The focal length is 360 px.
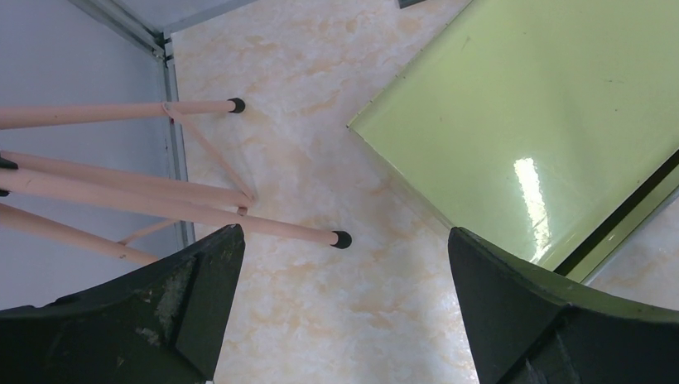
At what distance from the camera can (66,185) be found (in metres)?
0.200

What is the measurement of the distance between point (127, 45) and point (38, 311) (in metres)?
0.579

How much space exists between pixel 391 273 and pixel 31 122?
33.3 centimetres

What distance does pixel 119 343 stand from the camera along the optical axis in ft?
0.230

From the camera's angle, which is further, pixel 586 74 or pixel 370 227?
pixel 370 227

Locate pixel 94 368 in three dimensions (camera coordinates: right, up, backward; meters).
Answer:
(-0.044, -0.032, -0.064)

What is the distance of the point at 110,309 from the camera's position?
0.068m

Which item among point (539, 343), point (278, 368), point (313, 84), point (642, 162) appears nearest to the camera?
point (539, 343)

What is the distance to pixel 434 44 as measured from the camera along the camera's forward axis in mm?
221

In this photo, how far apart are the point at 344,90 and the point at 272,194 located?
0.158 m

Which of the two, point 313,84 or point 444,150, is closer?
point 444,150

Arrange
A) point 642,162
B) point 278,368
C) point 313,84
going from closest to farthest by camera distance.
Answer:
point 642,162 < point 278,368 < point 313,84

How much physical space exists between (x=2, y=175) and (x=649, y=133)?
34.3 cm

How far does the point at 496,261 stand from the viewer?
0.102 meters

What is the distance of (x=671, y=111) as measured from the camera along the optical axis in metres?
0.197

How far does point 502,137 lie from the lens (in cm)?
20.8

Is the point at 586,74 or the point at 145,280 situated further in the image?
the point at 586,74

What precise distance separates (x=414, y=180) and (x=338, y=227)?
218 millimetres

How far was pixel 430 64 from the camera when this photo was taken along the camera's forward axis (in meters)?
0.217

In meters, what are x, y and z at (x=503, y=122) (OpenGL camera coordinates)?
(0.097, 0.041, -0.208)

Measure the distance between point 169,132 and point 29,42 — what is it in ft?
0.584

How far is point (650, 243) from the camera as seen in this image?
1.117ft

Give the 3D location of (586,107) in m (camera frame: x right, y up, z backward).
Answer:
(0.143, 0.049, -0.203)
